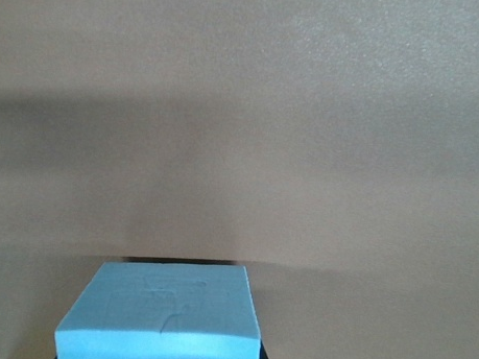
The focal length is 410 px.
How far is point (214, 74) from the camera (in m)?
0.16
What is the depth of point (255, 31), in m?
0.15
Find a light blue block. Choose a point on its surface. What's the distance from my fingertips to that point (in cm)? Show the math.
Where the fingertips would meet: pixel (164, 347), depth ≈ 16.4 cm
Light blue block: pixel (160, 339), depth ≈ 11.4 cm
Forward = object depth - fingertip depth = 11.4 - 16.4 = -5.0 cm
Right of the fingertips ≈ 0.2 cm
Down from the fingertips ≈ -2.0 cm
Total distance = √(forward² + right² + down²) = √((-5.0)² + 0.2² + (-2.0)²) = 5.4 cm
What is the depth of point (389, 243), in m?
0.17
